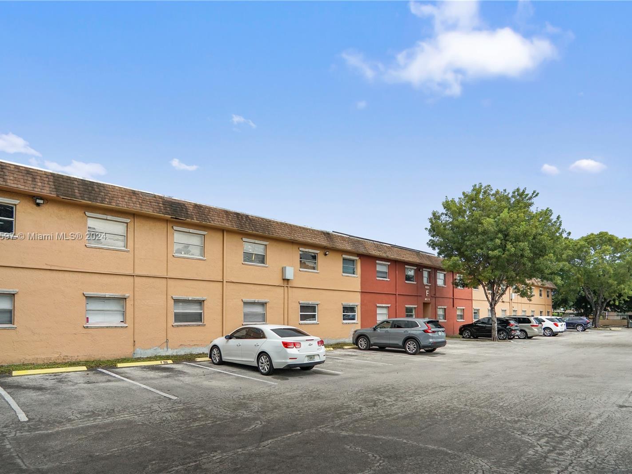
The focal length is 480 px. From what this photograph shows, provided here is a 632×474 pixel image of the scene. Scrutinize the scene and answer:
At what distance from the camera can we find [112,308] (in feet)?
53.7

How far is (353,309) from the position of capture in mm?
27373

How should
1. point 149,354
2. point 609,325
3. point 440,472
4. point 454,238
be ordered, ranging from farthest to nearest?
point 609,325 > point 454,238 > point 149,354 > point 440,472

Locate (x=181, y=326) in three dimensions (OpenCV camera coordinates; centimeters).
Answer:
(-514, 341, 1821)

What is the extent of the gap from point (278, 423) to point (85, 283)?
10610 millimetres

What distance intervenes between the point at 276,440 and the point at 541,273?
28.4 meters

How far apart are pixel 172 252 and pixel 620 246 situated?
177 feet

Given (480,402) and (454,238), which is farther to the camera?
(454,238)

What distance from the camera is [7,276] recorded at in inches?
549

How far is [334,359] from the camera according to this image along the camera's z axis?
17.6 metres

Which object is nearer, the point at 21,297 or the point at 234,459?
the point at 234,459

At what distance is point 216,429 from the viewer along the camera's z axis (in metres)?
7.38

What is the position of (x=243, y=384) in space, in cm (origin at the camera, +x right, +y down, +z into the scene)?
(-180, 366, 1183)

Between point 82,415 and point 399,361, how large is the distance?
11.5 metres

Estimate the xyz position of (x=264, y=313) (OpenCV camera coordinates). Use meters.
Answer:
(-2.33, 3.48, 21.69)

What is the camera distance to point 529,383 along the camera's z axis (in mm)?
12244

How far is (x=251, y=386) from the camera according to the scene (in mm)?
11575

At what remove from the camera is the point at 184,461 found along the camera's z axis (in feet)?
19.2

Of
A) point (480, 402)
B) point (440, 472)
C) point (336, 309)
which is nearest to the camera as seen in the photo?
point (440, 472)

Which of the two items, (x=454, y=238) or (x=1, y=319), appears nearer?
(x=1, y=319)

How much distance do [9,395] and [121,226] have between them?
25.7 ft

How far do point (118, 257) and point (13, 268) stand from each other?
3.25 meters

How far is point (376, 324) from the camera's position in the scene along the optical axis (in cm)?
2190
